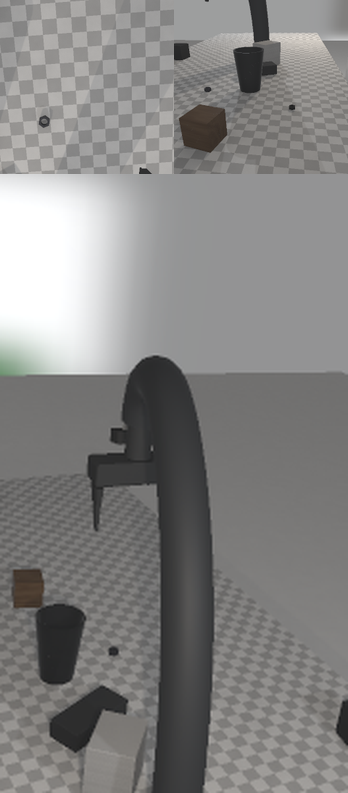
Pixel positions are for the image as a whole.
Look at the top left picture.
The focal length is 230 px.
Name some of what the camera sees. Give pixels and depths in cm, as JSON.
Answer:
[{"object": "nut", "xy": [44, 124], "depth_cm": 34.6}]

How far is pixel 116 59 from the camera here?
1.156 feet

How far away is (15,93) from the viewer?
0.340m

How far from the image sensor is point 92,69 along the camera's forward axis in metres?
0.350

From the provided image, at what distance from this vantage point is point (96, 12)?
341 mm

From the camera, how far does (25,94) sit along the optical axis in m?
0.342

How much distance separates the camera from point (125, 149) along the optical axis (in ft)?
1.217
